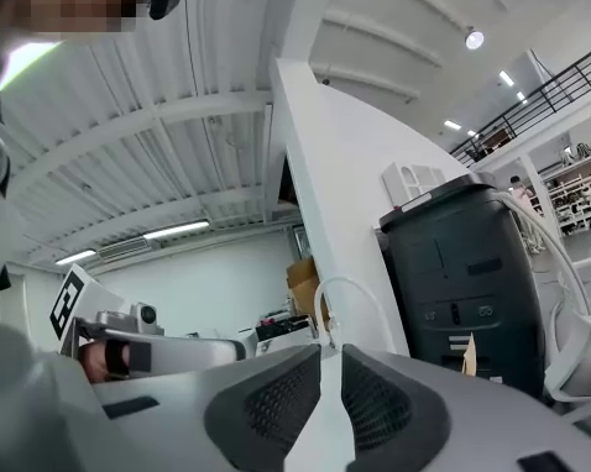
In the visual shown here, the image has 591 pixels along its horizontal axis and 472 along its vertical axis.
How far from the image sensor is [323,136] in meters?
0.926

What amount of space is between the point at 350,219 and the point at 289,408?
78.7 cm

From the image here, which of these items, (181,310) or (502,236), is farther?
(181,310)

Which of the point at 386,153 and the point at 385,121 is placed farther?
the point at 385,121

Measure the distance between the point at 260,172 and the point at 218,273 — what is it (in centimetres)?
253.0

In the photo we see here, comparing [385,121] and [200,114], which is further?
[385,121]

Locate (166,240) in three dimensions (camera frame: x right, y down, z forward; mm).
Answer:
(-3135, 47, 4274)

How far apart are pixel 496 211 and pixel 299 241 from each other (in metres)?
2.379

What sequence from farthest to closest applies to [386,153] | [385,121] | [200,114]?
[385,121] > [386,153] > [200,114]

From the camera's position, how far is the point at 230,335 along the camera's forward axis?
3.810m

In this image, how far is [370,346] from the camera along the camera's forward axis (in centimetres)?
64.0

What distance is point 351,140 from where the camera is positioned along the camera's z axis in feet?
6.987

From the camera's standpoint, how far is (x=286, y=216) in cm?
416.0

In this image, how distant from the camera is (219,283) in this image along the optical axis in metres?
4.118

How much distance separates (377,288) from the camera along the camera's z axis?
72.4cm

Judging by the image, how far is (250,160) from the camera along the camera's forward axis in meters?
2.541

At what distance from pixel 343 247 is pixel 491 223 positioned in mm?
565

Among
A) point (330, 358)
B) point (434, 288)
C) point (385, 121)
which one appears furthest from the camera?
point (385, 121)

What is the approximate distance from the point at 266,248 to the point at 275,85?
346.7 cm

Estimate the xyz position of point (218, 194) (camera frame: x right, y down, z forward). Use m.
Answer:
(-1.276, -0.685, 3.078)

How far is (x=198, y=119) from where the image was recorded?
171.5 cm

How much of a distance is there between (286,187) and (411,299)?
107.93 inches

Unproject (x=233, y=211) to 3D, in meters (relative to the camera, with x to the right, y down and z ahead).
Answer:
(-1.247, -0.486, 3.777)
